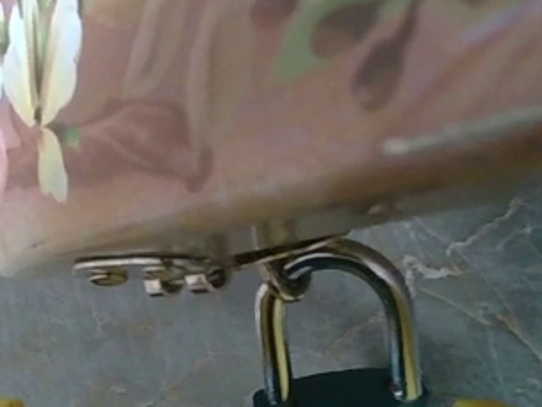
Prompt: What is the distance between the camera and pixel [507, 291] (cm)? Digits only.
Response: 13.1

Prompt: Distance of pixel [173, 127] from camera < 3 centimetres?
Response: Nope.

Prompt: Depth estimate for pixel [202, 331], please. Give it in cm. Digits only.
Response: 21.9

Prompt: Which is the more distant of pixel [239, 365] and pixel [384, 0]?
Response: pixel [239, 365]

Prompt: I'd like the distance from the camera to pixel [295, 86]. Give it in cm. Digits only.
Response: 4.1

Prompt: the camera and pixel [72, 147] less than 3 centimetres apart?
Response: Nope.

